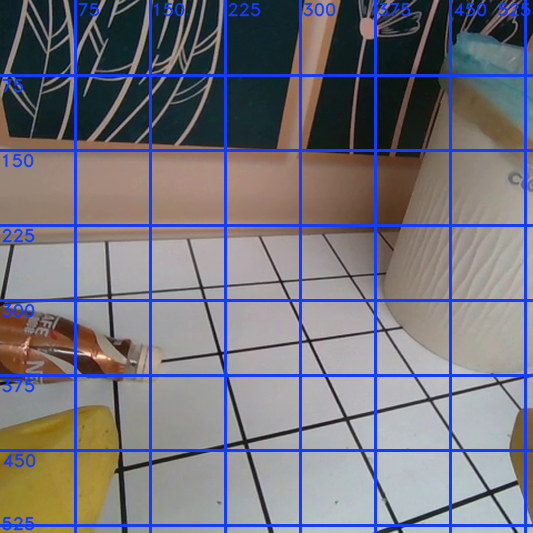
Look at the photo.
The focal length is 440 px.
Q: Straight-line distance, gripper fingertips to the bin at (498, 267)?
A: 37.3 cm.
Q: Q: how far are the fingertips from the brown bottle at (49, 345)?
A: 33.4 cm.
